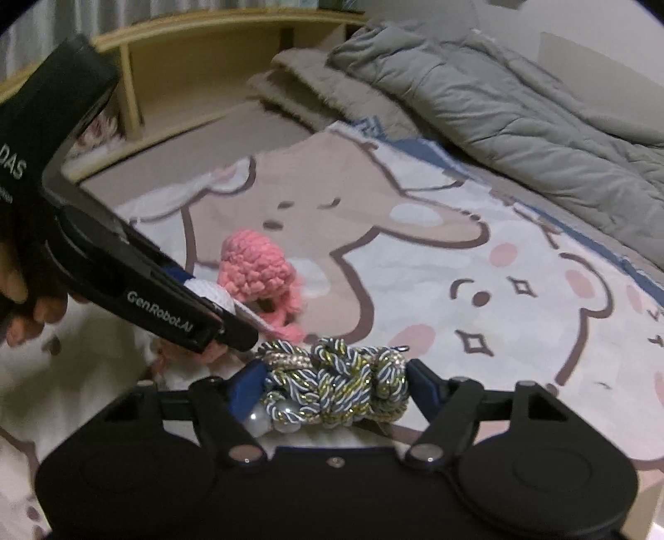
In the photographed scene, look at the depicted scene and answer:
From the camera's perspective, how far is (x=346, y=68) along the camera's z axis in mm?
539

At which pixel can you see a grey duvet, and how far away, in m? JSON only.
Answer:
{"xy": [519, 108], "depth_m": 0.482}

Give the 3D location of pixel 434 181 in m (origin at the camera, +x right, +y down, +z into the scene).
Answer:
(0.140, -0.157, 0.418)

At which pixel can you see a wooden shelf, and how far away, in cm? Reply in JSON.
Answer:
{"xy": [187, 54], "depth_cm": 64.9}

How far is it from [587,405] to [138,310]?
30.7 cm

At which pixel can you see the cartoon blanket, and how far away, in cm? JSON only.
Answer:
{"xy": [477, 270], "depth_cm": 29.1}

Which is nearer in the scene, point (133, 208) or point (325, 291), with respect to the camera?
point (325, 291)

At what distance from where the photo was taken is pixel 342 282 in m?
0.28

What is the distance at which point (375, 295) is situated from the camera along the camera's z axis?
26.9 centimetres

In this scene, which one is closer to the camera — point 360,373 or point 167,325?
point 167,325

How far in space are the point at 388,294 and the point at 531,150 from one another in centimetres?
45.5

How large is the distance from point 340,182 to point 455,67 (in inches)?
17.03

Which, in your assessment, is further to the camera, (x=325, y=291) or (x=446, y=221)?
(x=446, y=221)

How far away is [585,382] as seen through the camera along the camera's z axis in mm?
196

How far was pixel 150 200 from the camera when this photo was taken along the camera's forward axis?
1.139 feet

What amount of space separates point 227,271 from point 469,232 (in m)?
0.27

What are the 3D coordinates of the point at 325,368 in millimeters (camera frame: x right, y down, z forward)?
(-6, 36, 137)

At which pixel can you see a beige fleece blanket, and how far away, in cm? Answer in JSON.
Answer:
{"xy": [316, 96], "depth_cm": 60.5}

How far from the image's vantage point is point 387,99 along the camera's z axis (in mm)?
554

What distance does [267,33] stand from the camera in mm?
788

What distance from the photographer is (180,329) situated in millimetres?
116
